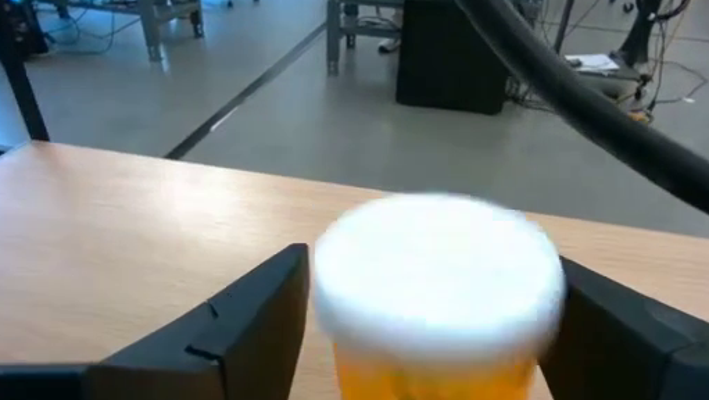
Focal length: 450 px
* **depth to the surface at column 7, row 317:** 15.3 centimetres
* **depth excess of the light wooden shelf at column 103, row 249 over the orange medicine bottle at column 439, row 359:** 11.8 centimetres
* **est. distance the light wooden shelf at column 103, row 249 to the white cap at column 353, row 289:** 14.8 centimetres
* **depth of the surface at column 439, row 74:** 226.2 centimetres
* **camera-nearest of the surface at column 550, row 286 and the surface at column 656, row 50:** the surface at column 550, row 286
